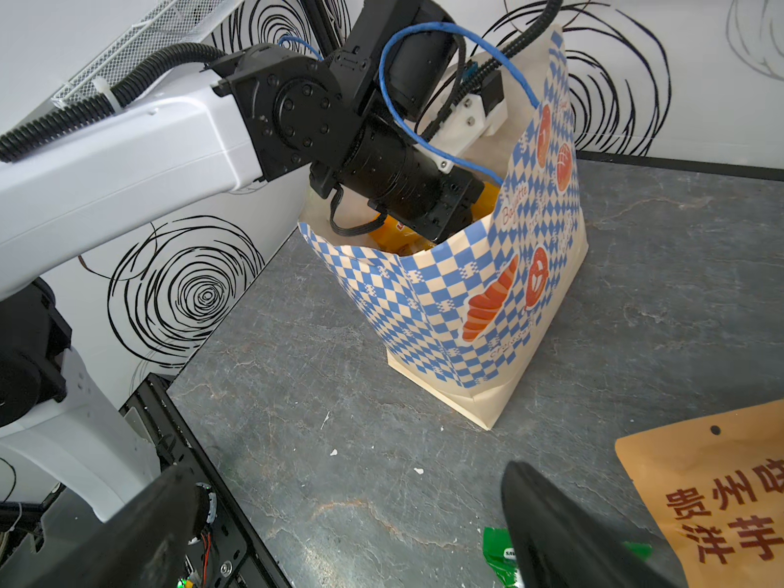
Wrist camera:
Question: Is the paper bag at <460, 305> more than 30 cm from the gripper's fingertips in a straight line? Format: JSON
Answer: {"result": false}

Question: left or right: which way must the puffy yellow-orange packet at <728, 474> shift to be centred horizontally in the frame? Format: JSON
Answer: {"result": "left"}

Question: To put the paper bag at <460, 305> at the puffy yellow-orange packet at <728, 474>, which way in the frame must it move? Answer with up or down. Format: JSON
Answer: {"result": "down"}

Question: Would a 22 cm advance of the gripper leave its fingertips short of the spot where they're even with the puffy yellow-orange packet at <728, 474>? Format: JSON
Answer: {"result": false}

